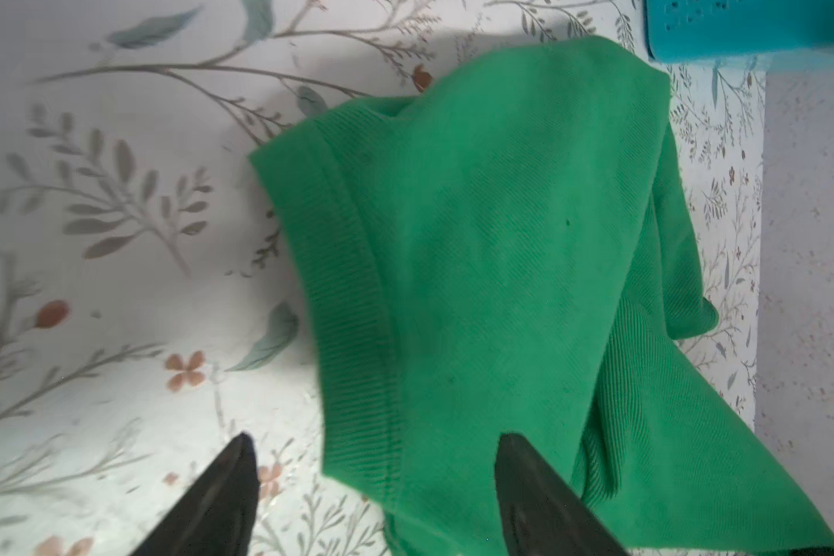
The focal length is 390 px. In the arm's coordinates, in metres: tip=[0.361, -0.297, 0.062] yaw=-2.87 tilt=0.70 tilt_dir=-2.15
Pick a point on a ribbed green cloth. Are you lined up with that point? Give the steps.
Ribbed green cloth: at (481, 210)
Spot straight below the gripper: (342, 426)
Error right in the image ≈ 0.053 m
Error up in the image ≈ 0.058 m
Image right, in the arm's axes = (cos(yaw), sin(yaw)) = (cos(-2.87), sin(-2.87)) = (-0.963, -0.268)
Image up, in the arm's axes = (-sin(yaw), cos(yaw)) = (0.268, -0.963)
Move = error right × image right + error up × image up = 0.053 × (-0.963, -0.268) + 0.058 × (0.268, -0.963) = (-0.035, -0.070) m
Goal = tip + move = (0.361, -0.297) + (-0.035, -0.070) = (0.326, -0.367) m
Length of the move = √((-0.035)² + (-0.070)²) = 0.078 m
Lined up (within 0.02 m)? 0.078 ≥ 0.02, so no
